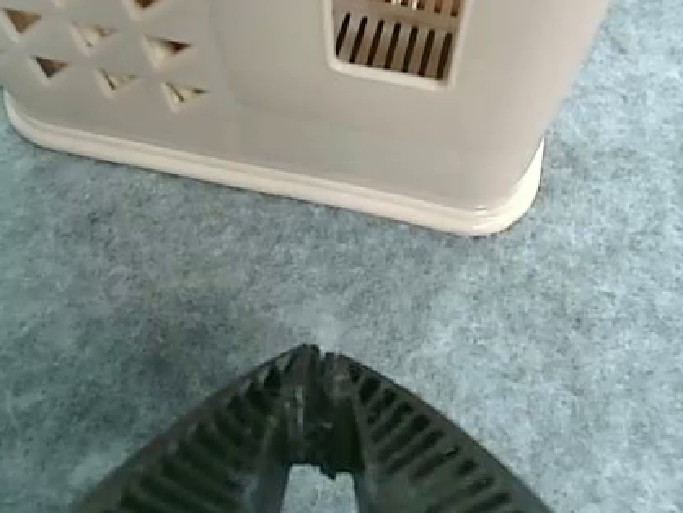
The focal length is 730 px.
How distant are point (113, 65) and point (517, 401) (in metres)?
0.12

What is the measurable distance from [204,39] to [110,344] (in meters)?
0.08

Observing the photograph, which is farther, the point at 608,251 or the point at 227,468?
the point at 608,251

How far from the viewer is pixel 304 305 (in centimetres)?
17.8

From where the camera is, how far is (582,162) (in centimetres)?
19.4

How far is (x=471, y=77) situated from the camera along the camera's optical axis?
0.431ft

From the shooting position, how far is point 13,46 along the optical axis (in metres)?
0.16

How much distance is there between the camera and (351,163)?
173 mm

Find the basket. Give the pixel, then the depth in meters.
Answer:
(243, 31), 0.136 meters

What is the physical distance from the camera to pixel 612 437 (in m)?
0.17

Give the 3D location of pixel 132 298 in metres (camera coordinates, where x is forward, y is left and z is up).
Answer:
(0.179, 0.050, -0.010)

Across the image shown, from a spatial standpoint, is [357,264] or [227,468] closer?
[227,468]

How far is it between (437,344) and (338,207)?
0.04 meters

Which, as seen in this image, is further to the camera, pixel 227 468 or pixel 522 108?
pixel 522 108

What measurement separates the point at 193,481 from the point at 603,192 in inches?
5.39

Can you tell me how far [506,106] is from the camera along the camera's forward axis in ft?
0.45

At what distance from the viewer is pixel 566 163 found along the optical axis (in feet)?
0.64

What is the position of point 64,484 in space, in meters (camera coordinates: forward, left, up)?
(0.163, 0.059, -0.049)
